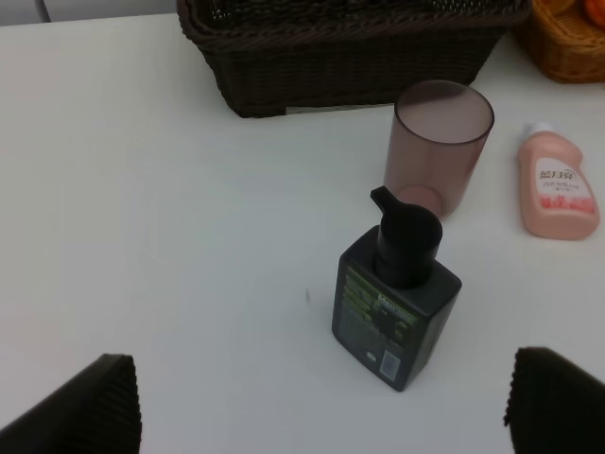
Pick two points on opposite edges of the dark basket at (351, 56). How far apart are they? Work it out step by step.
Physical span ≈ 26.1 cm
Edges: (204, 59), (487, 59)
Span in pixels = 487 - 204 = 283 px
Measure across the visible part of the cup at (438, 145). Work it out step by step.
Physical span ≈ 6.8 cm
Edges: (391, 126), (476, 162)
Span in pixels = √((476 - 391)² + (162 - 126)²) = 92 px
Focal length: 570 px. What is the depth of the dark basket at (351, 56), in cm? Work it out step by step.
Distance from the camera = focal length · physical span / span in pixels = 570 · 26.1 / 283 = 52.6 cm
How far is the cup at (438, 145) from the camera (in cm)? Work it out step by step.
Distance from the camera = focal length · physical span / span in pixels = 570 · 6.8 / 92 = 42.1 cm
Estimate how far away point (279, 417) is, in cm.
38.7
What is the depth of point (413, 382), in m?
0.404
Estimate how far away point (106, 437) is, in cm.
9.7
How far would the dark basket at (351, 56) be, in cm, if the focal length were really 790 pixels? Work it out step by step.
Distance from the camera = focal length · physical span / span in pixels = 790 · 26.1 / 283 = 72.9 cm
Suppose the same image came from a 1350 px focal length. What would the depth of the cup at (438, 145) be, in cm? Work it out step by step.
Distance from the camera = focal length · physical span / span in pixels = 1350 · 6.8 / 92 = 99.8 cm
